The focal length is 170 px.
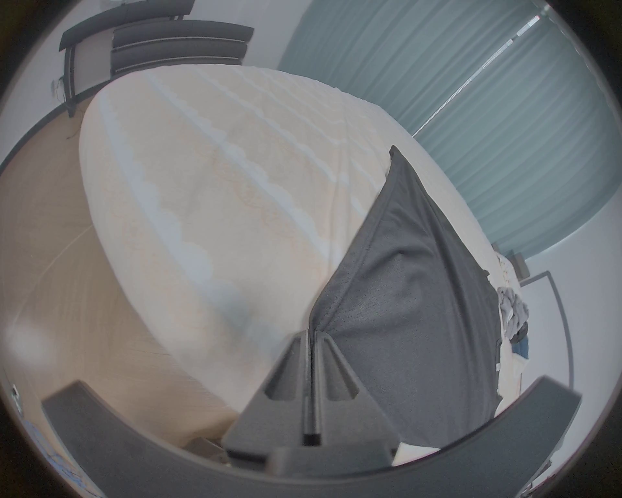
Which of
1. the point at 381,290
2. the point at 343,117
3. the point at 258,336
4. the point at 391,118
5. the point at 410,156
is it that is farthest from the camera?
the point at 391,118

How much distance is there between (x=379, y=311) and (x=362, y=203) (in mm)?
110

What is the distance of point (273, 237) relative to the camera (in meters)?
0.108

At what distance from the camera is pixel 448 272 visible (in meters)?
0.212

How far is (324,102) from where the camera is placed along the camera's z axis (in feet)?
1.008

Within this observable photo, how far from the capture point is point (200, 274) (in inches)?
3.18

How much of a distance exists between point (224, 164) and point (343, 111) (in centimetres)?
35.7

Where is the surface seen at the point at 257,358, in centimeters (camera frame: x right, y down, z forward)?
(-2.8, 5.7, 7.6)

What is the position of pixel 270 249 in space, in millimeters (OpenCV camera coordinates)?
(-25, 0, 104)

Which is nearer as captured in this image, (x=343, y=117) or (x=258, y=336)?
(x=258, y=336)

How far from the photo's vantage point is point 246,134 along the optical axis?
139mm

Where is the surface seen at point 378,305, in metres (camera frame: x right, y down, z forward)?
(0.052, 0.044, 0.121)

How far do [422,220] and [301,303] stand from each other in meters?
0.228

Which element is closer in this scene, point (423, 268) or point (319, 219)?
point (319, 219)

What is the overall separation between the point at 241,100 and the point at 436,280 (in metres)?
0.342

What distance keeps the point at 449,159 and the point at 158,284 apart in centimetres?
174.3

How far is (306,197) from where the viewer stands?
0.138 meters

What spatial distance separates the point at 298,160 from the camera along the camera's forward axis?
156 mm

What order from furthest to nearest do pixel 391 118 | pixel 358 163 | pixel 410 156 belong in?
1. pixel 391 118
2. pixel 410 156
3. pixel 358 163

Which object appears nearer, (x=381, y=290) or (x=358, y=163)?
(x=381, y=290)

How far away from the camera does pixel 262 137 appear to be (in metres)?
0.147

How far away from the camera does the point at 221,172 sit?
0.109 metres

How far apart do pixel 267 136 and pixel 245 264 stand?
0.457ft
